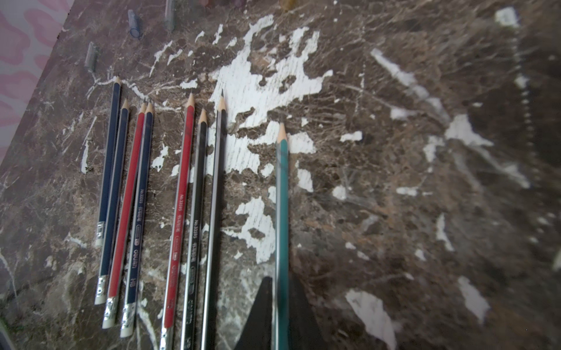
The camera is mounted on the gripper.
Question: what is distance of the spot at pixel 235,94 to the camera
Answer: Roughly 154 mm.

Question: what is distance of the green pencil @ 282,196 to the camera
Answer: Roughly 115 mm.

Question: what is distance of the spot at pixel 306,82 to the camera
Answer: Roughly 130 mm.

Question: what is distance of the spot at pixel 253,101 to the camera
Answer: Roughly 145 mm.

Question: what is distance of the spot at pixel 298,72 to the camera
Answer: Roughly 134 mm.

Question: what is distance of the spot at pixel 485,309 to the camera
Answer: Roughly 75 mm.

